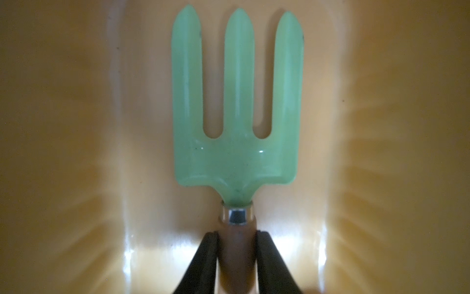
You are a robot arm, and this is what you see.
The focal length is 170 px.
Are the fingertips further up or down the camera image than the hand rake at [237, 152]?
down

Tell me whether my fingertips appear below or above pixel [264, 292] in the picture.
above

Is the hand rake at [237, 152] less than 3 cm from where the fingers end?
no

